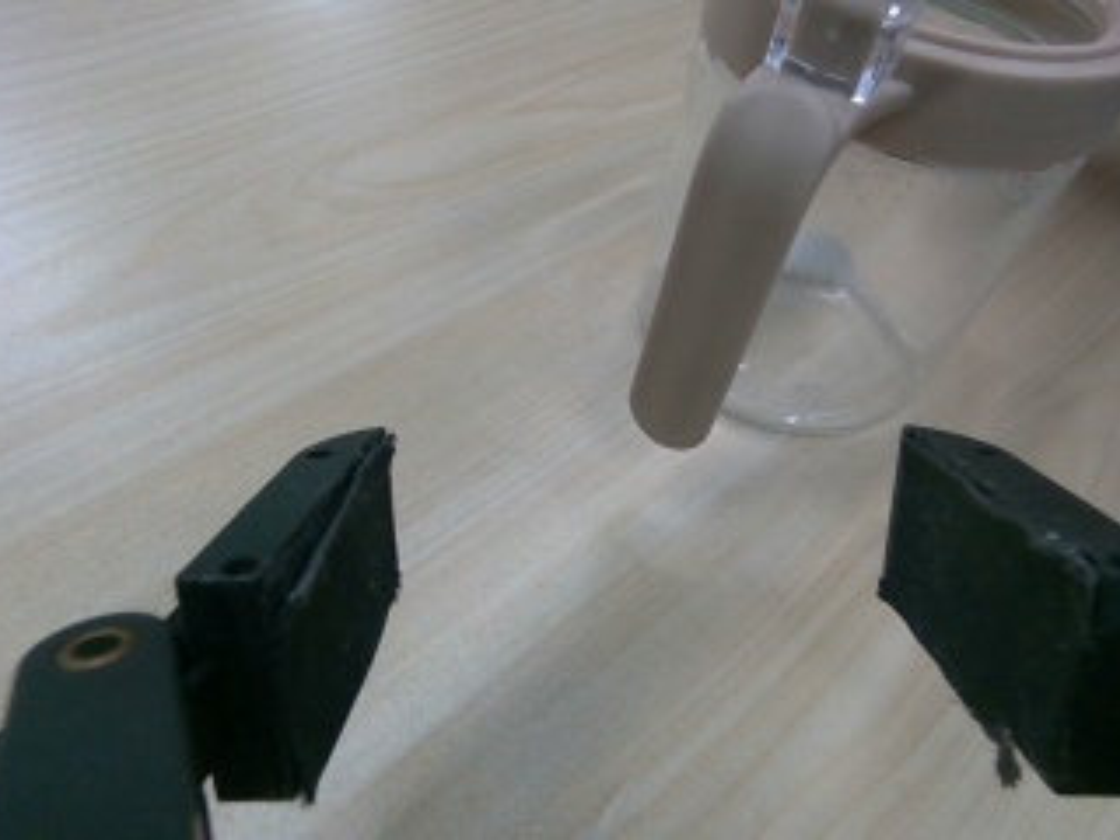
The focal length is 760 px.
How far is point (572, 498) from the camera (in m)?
0.17
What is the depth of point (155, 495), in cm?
15.3
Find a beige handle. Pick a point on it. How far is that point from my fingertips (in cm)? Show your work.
Where the fingertips would meet: at (649, 471), depth ≈ 11.4 cm
Beige handle: at (782, 131), depth ≈ 10.8 cm
Forward = object depth − fingertip depth = 10.8 − 11.4 = -0.6 cm
Right of the fingertips ≈ 1.8 cm
Down from the fingertips ≈ -4.9 cm
Straight-line distance = √(forward² + right² + down²) = √((-0.6)² + 1.8² + (-4.9)²) = 5.3 cm
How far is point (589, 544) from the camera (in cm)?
15.9
